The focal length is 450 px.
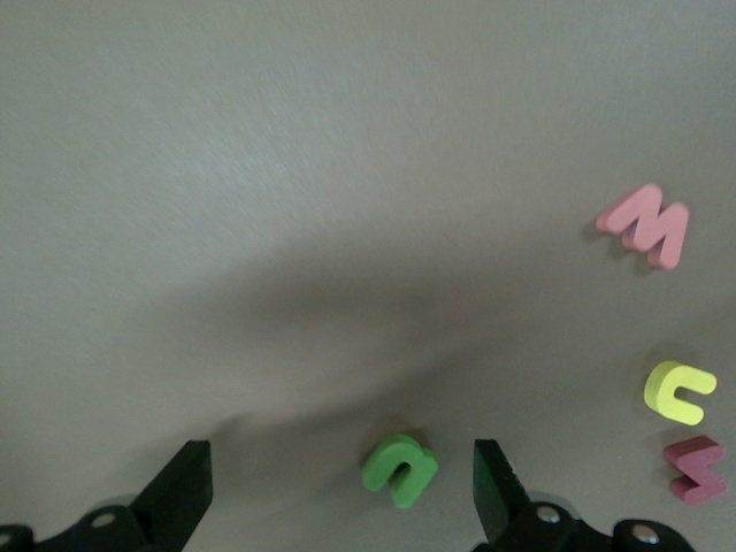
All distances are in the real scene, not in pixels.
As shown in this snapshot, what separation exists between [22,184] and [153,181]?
4.3 cm

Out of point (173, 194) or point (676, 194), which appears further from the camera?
point (676, 194)

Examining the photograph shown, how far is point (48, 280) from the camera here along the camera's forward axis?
6.13 inches

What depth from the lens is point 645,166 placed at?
6.93 inches

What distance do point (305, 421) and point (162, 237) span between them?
8.6 centimetres

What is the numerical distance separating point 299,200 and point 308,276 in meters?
0.028

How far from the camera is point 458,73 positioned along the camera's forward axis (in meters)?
0.164

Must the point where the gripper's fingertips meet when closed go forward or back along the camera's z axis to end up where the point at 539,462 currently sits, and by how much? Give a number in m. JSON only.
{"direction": "forward", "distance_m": 0.021}

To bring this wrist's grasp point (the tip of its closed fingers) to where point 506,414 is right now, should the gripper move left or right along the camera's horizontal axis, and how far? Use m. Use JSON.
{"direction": "right", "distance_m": 0.065}

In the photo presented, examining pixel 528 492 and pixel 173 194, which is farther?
pixel 528 492

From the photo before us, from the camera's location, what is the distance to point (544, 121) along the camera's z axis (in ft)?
0.556

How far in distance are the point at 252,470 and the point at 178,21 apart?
6.49 inches

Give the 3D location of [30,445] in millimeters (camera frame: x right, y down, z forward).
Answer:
(-124, 60, 161)

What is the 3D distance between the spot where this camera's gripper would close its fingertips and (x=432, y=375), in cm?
4.4

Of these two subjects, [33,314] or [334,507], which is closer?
[33,314]

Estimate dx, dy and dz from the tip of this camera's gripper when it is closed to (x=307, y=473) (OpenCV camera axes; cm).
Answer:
(-1.5, 1.3, 1.0)

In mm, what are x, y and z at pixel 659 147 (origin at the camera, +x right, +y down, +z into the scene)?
(115, -53, 176)

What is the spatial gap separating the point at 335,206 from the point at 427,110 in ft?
0.161

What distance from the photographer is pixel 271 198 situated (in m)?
0.161

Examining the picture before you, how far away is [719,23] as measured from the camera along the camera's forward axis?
6.80 inches

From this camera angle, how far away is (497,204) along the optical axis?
0.560ft

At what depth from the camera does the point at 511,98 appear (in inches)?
6.57

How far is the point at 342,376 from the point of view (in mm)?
171

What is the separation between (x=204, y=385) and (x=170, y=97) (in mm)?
104

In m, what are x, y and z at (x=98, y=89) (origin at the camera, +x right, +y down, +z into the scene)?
(-0.093, -0.066, 0.151)
